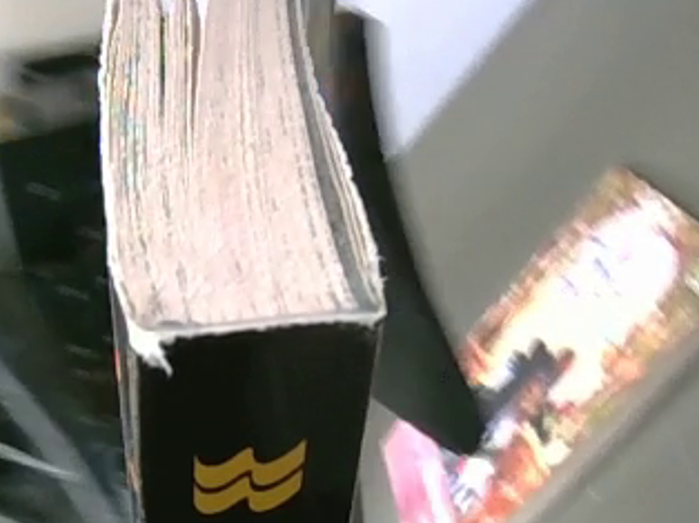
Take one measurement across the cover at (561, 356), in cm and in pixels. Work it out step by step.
Real size ≈ 19.5 cm
Edge pixels: (401, 518), (695, 223)
Size in the image = √((695 − 401)² + (518 − 223)²) = 416 px
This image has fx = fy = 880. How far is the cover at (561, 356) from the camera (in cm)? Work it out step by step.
Depth = focal length × real size / size in the image = 880 × 19.5 / 416 = 41.2 cm
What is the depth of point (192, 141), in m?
0.069
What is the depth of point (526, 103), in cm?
54.7
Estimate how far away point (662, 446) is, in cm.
33.6
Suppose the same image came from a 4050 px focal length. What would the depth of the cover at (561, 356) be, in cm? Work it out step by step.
Depth = focal length × real size / size in the image = 4050 × 19.5 / 416 = 189.8 cm
